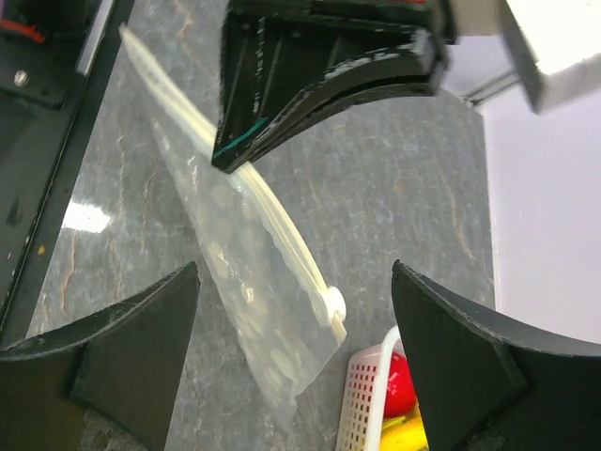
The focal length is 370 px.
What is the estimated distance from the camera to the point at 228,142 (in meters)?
0.20

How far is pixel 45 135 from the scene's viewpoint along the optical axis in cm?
34.9

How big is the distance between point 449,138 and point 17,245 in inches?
27.68

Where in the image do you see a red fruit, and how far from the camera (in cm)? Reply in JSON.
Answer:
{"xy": [399, 385], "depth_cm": 41.4}

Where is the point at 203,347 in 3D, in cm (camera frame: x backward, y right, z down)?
(-38.6, -10.1, 12.7)

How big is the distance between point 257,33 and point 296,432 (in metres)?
0.41

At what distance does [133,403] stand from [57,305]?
292 mm

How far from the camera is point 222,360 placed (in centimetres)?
39.4

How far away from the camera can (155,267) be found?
0.38 meters

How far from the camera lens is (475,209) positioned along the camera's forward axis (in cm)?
71.6

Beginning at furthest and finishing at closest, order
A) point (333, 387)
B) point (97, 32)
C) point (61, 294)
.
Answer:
point (333, 387) → point (97, 32) → point (61, 294)

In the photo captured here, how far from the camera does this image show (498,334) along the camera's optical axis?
8.1 cm

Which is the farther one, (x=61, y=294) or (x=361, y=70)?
(x=61, y=294)

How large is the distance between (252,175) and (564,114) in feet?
2.44

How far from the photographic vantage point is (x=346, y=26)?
5.87 inches

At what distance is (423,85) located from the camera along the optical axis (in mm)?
165

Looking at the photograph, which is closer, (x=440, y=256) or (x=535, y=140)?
(x=440, y=256)

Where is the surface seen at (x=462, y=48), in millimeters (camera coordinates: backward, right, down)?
(-743, 334, -363)
